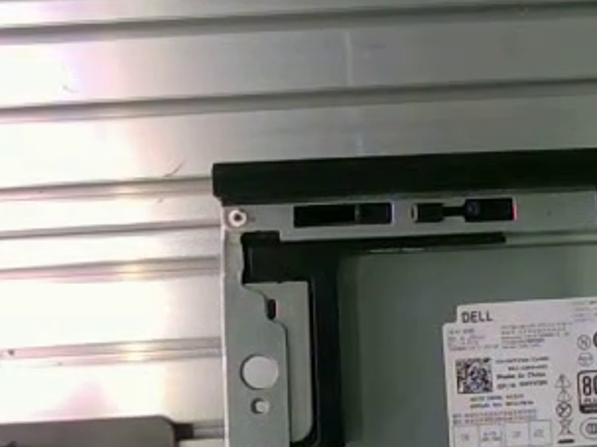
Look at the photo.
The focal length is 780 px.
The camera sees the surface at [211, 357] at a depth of 38.3 cm.
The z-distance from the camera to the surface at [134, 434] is 37.7 cm.
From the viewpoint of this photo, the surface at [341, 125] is 39.0 cm away.
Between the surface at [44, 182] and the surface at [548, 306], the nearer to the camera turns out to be the surface at [548, 306].
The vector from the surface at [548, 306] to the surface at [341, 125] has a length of 19.5 cm.
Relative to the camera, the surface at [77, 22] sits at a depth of 40.9 cm.
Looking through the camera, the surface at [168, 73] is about 40.1 cm away.
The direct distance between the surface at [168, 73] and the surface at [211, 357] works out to 14.1 cm.
